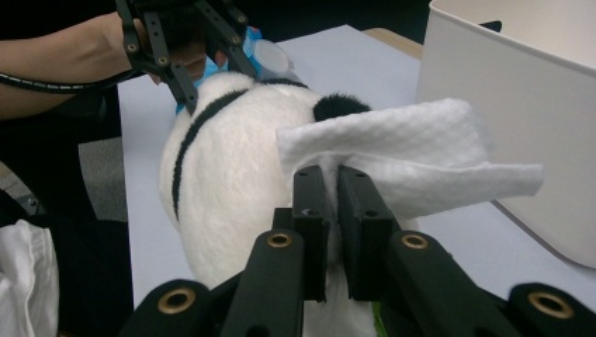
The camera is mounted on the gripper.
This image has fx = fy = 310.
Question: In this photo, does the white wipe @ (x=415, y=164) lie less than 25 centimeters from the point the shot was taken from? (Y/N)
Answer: Y

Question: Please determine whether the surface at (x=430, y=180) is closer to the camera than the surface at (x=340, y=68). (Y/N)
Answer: Y

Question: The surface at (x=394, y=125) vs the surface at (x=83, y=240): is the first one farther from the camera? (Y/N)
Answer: N

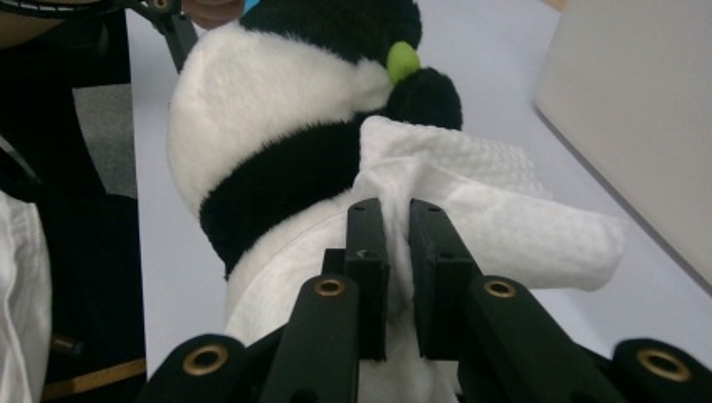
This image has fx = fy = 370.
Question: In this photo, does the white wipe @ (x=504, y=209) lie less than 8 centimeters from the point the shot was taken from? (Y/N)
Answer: N

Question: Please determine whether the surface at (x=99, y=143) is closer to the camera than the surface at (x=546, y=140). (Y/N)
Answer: N

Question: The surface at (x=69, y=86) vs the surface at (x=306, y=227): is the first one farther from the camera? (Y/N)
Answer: Y

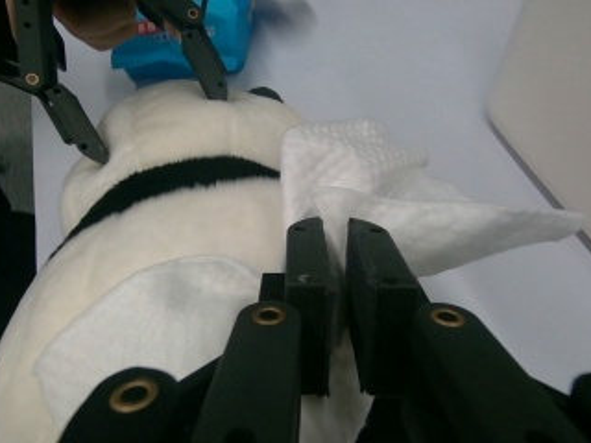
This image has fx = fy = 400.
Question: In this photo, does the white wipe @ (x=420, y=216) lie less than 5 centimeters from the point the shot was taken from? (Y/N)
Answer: N

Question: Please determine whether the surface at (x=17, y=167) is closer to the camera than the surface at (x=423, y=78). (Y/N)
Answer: N

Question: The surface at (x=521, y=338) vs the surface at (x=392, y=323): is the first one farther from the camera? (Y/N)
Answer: Y

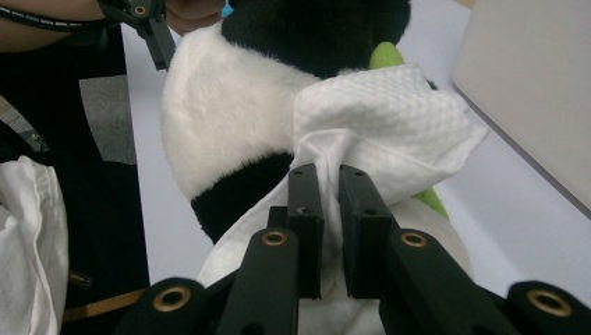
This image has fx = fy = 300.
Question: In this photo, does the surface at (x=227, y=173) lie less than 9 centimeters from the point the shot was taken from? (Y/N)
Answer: N

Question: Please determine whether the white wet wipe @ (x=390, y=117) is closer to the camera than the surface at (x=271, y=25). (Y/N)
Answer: Y

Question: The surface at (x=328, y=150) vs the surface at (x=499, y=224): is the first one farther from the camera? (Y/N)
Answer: N

